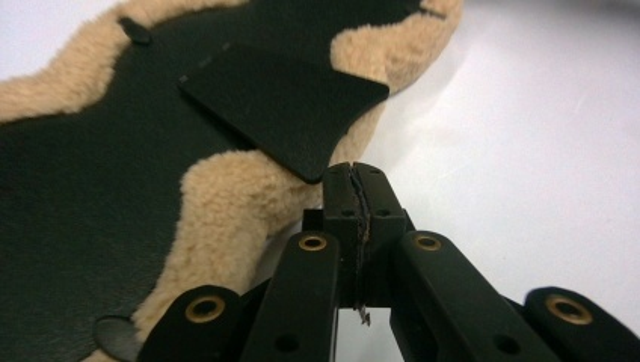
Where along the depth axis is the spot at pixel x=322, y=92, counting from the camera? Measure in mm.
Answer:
120mm.
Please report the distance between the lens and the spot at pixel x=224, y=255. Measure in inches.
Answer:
3.7in.
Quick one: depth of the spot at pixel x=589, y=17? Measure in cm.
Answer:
21.2cm.
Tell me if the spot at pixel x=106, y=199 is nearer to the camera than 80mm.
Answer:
No.
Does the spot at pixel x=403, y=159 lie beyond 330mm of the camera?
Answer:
No.
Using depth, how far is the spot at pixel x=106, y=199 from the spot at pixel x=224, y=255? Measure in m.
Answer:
0.042m.
